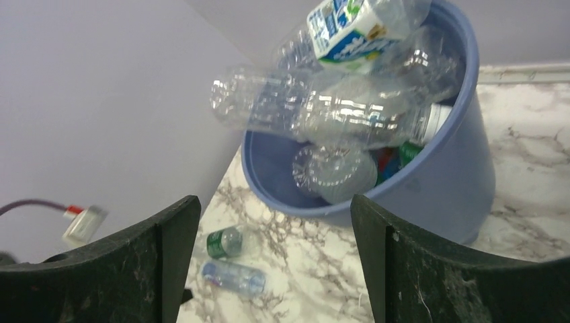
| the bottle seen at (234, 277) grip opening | 5.6 centimetres |
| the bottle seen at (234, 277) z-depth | 61.8 centimetres |
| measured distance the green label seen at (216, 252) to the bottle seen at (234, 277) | 6.9 centimetres |
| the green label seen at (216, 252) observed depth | 64.7 centimetres |
